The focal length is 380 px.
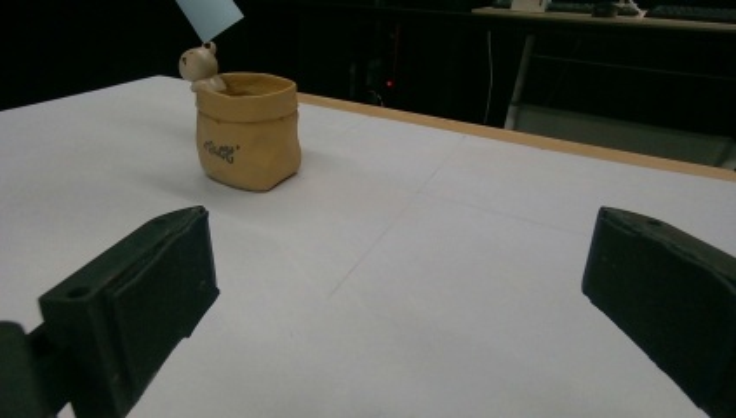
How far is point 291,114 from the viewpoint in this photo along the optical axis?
29.1 centimetres

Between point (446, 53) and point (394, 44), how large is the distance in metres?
0.365

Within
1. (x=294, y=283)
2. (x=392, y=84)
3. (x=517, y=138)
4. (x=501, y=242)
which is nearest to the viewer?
(x=294, y=283)

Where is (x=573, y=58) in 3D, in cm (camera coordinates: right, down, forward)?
(77.7, -57.0, 142.4)

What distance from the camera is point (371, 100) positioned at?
1.985 m

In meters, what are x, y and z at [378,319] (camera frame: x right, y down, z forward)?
(0.005, 0.056, 0.194)

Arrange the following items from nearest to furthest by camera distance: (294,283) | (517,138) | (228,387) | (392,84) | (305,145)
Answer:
(228,387), (294,283), (305,145), (517,138), (392,84)

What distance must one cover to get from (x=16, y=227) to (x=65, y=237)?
41mm

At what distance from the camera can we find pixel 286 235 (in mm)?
253

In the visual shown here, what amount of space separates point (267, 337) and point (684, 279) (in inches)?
6.44

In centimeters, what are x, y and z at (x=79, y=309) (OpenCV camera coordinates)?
(-4.0, 1.4, 5.1)

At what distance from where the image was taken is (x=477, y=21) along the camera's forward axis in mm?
1026

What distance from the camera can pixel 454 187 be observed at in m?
0.317

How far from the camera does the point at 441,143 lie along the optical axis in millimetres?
397

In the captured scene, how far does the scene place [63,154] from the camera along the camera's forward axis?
1.161ft

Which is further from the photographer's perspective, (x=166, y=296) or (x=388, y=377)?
(x=388, y=377)

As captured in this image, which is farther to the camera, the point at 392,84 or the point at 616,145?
the point at 392,84

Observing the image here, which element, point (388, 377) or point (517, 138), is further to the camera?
point (517, 138)

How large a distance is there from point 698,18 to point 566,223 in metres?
1.249

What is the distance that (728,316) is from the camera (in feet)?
0.195

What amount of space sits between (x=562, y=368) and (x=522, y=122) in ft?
5.315

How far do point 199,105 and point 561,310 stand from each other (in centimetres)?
27.7

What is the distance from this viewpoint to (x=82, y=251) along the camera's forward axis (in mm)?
233
